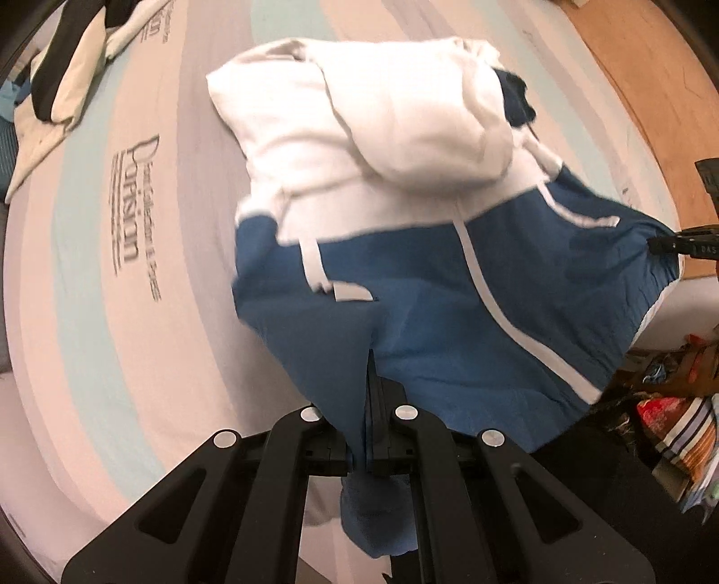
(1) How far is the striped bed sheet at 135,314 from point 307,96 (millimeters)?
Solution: About 342mm, straight-line.
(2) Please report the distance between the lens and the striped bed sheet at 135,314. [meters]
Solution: About 0.242m from the camera.
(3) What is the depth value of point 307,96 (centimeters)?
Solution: Somewhere near 28.3cm.
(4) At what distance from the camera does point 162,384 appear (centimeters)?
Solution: Around 24.3cm.
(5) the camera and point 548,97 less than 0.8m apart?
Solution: Yes.
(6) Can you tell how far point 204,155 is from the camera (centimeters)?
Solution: 25.0cm.
